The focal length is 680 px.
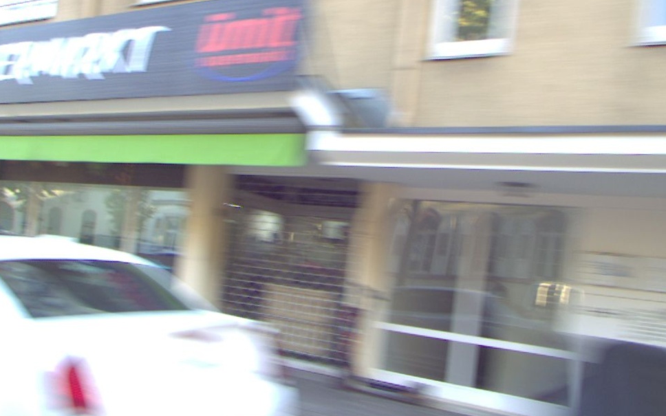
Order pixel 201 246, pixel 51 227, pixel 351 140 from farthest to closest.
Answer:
pixel 51 227, pixel 201 246, pixel 351 140

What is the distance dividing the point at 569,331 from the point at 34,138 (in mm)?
7497

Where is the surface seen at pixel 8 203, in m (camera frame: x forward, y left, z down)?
(11.95, 5.73, -0.07)

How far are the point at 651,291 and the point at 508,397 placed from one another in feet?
5.66

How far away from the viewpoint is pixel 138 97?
817 cm

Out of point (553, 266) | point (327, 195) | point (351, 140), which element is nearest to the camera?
point (351, 140)

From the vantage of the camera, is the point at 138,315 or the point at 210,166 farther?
the point at 210,166

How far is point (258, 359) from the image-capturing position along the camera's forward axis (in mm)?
3905

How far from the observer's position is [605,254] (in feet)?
21.9

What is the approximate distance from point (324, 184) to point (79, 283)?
248 inches

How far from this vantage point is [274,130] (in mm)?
7473

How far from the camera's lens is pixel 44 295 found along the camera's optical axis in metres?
3.44

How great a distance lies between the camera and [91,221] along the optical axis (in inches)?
531

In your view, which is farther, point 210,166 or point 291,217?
point 291,217

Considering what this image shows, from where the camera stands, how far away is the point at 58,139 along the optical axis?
928 centimetres

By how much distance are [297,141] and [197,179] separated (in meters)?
2.45

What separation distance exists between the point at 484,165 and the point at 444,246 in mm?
3507

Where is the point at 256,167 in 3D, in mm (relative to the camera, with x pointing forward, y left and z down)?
(7527, 849, -417)

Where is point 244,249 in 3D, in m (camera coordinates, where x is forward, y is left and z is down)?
(9.72, 1.27, 0.58)

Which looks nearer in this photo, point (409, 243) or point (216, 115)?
point (216, 115)

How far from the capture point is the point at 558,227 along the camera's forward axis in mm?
8391

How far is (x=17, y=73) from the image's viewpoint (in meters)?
9.39

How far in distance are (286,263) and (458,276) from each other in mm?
2672
